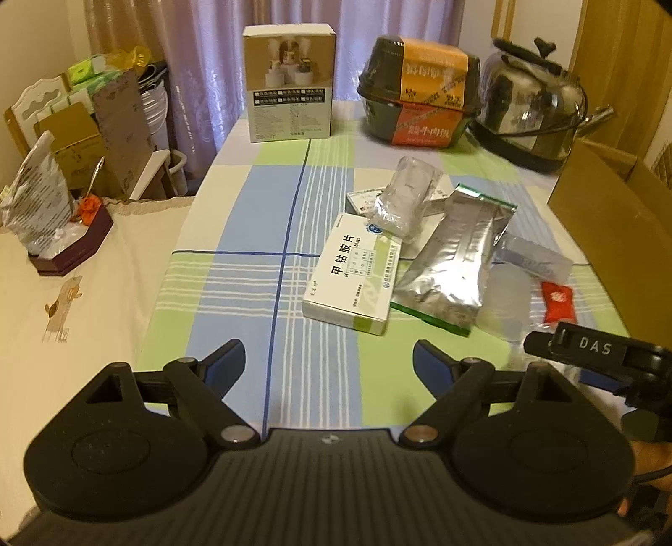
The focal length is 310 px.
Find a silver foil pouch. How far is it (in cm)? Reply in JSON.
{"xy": [456, 256], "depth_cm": 27.2}
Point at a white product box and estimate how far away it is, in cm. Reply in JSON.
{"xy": [290, 84], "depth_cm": 39.8}
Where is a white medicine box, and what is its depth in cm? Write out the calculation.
Location: (357, 277)
Edges: (317, 262), (394, 283)
Apparent span = √((394 − 317)² + (283 − 262)²) = 80 px
True span ≈ 7.0 cm
Distance = focal length × true span ÷ apparent span = 310 × 7.0 ÷ 80 = 27.1 cm
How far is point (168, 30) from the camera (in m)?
0.976
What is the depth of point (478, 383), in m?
0.081
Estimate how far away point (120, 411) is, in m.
0.057
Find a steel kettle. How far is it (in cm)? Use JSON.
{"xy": [534, 114], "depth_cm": 40.8}
